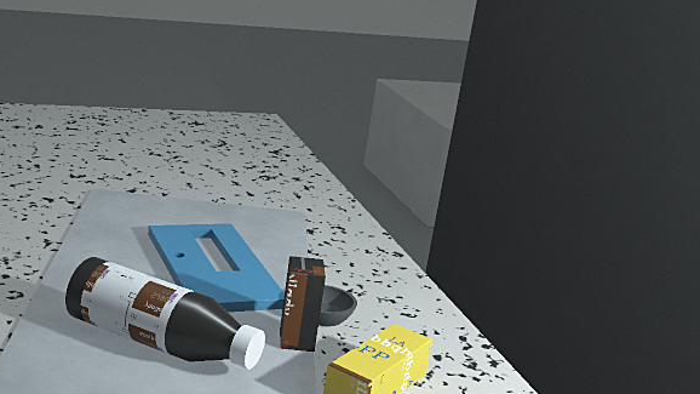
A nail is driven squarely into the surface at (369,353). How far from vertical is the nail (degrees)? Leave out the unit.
0
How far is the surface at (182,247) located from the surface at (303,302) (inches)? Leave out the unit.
7.6
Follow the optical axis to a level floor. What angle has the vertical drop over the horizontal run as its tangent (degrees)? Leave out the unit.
19
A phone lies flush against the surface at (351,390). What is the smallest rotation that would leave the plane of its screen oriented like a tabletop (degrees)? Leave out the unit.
90
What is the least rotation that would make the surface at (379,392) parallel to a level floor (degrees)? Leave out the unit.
90
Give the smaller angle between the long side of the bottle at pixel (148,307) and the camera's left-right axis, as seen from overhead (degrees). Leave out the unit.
24
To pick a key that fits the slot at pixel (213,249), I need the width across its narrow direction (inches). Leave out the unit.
0.9
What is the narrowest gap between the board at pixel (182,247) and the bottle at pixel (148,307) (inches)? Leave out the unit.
1.4
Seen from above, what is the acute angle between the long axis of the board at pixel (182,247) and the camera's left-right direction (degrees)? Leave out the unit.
66
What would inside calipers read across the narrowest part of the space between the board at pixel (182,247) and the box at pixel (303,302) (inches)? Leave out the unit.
1.4
